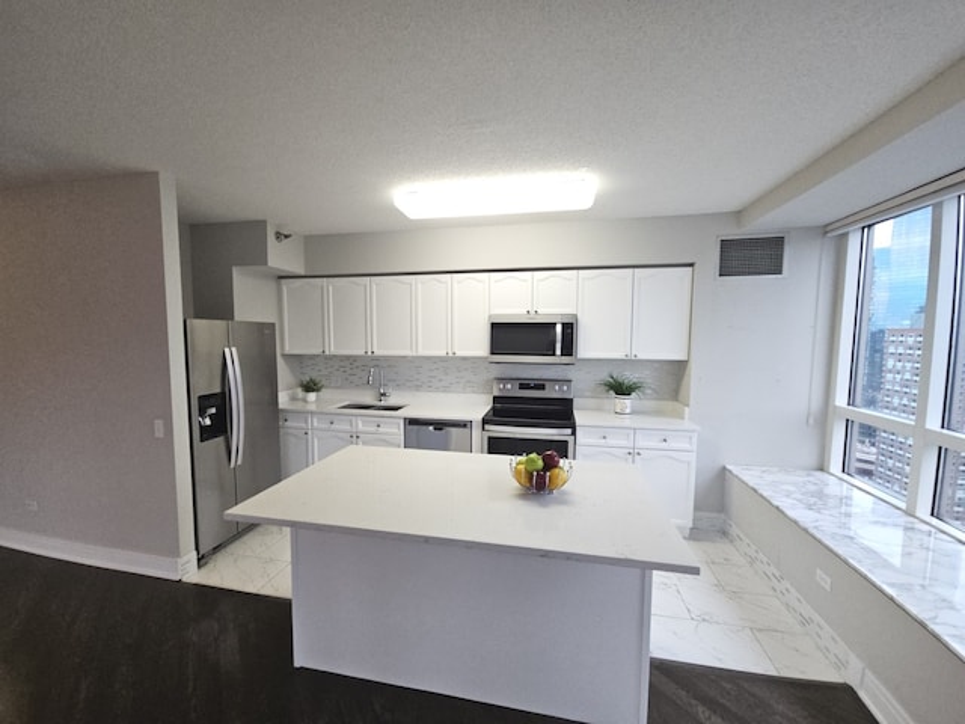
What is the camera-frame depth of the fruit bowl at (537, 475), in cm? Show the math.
Edge pixels: (510, 473), (572, 473)
Physical size across the view ≈ 26.3 cm
Size in the image = 572 - 510 = 62 px
Focal length ≈ 400 px
Depth = focal length * physical size / size in the image = 400 * 26.3 / 62 = 169.7 cm
